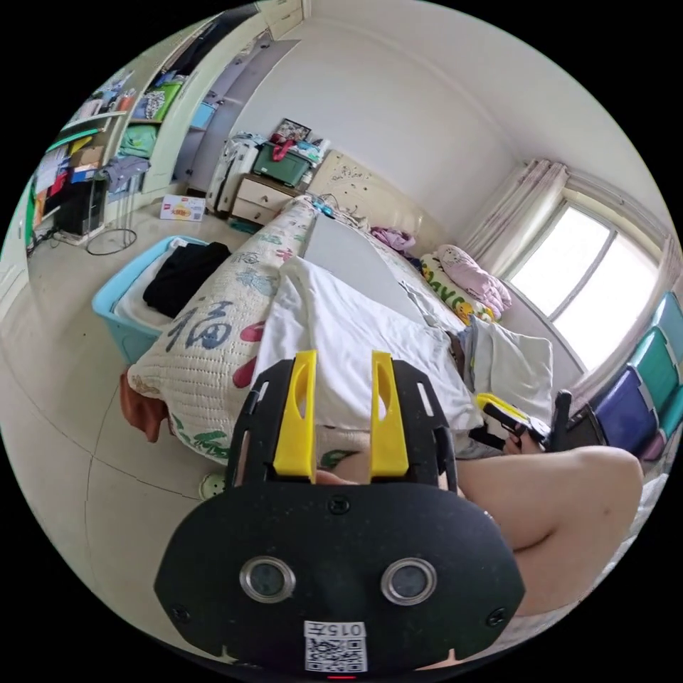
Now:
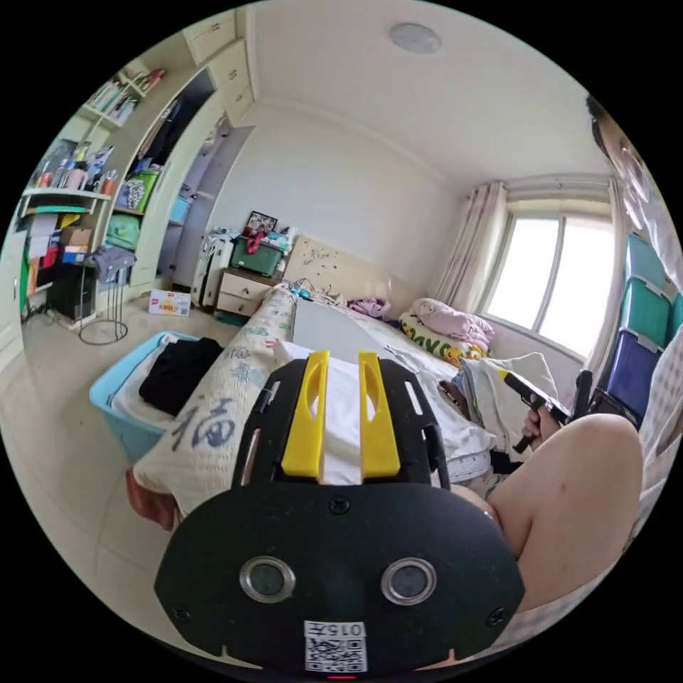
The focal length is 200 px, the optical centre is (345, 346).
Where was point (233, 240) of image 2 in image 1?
[258, 146]
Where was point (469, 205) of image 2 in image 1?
[524, 172]
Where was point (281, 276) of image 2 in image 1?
[305, 188]
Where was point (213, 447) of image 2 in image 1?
[206, 349]
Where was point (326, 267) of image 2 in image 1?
[356, 187]
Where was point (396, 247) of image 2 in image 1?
[436, 185]
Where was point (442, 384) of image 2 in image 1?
[446, 333]
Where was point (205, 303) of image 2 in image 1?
[220, 208]
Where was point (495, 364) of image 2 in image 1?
[503, 333]
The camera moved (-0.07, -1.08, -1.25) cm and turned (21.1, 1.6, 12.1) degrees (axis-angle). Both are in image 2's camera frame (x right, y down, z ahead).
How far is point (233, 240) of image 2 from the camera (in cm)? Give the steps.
In image 1: (258, 146)
Lens distortion: too large to triangulate
Depth ~ 169.4 cm
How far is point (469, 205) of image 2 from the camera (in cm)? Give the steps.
In image 1: (524, 172)
Lens distortion: too large to triangulate
Depth ~ 204.8 cm
